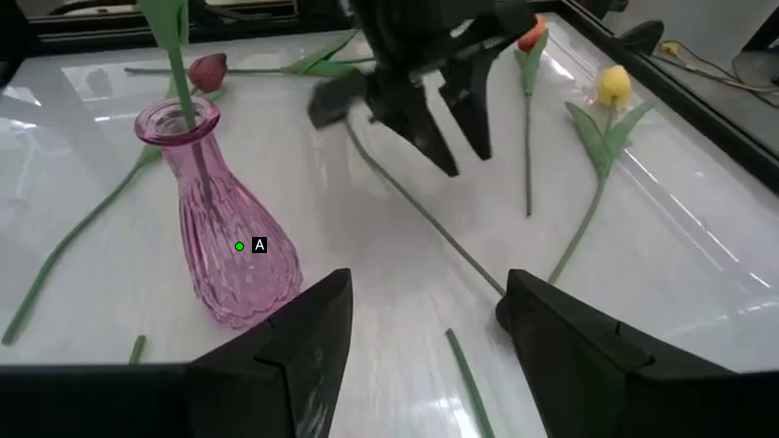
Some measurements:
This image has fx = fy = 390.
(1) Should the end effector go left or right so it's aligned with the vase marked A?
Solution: left
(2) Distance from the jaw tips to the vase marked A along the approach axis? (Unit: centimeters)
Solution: 10.9 centimetres
